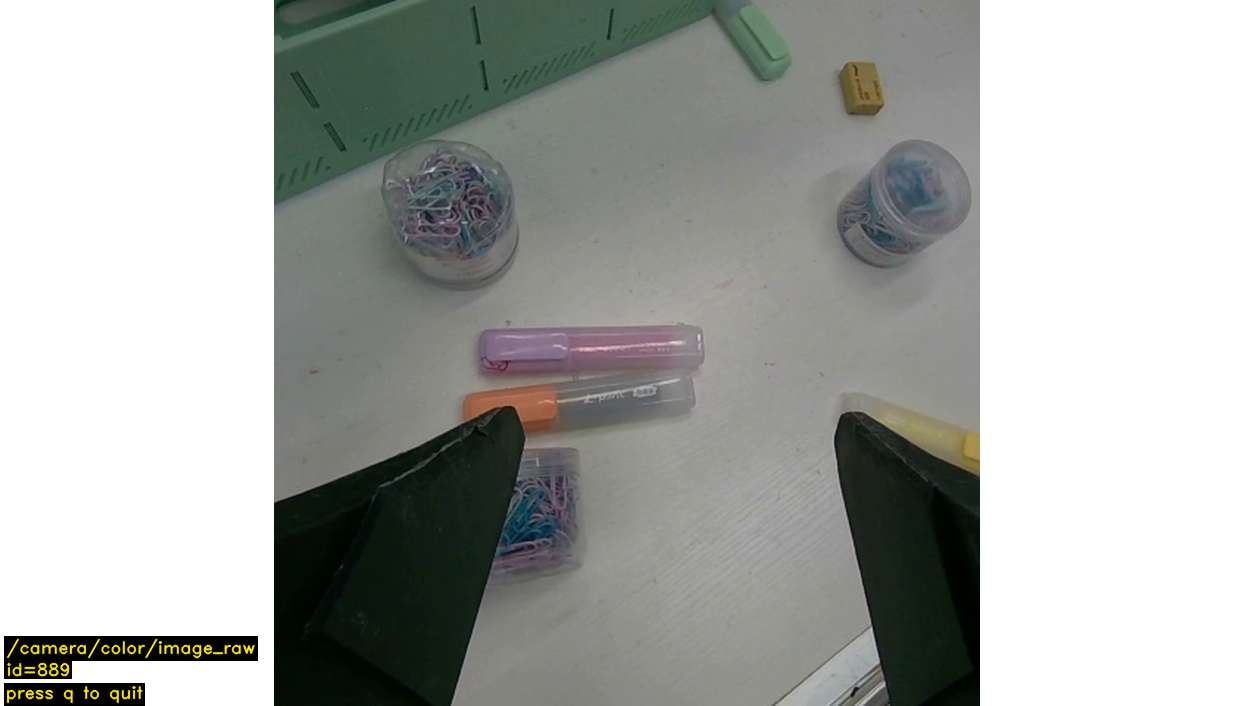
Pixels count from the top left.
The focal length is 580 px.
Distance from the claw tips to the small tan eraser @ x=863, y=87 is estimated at 32.7 cm.
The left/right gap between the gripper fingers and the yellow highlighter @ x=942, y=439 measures 14.9 cm right.
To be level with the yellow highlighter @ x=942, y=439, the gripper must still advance 9.7 cm.
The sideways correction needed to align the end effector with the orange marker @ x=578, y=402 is 5.5 cm left.
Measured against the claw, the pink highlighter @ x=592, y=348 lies left.
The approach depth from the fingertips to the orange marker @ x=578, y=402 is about 8.7 cm.
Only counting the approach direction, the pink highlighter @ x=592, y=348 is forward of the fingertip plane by 11.2 cm.
